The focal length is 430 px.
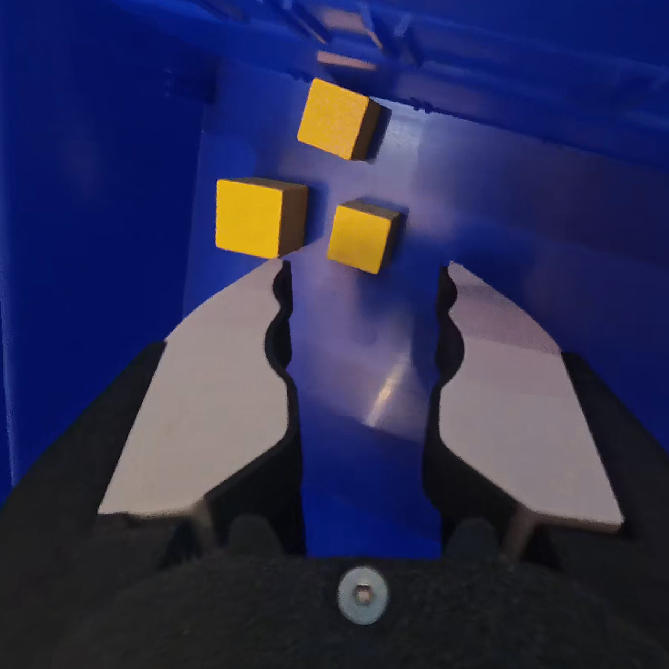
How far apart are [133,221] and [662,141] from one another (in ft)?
0.550

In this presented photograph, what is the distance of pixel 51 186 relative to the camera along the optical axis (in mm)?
129

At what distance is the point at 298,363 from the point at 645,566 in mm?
155

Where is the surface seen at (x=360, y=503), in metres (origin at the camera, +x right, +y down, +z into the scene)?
(0.015, 0.081, 0.219)

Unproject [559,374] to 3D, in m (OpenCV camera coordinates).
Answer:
(0.046, 0.007, 0.084)

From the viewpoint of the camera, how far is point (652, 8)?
5.0 cm

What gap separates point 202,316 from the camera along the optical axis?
102mm

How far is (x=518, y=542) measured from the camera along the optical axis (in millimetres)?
66

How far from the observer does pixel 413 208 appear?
0.157 m

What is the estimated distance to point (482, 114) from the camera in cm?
12.4

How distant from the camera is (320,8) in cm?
8.2

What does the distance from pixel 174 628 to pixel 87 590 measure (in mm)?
15

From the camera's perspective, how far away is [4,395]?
0.472 feet

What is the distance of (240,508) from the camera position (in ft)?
0.231

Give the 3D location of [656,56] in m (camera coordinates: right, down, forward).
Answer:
(0.051, -0.044, 0.060)
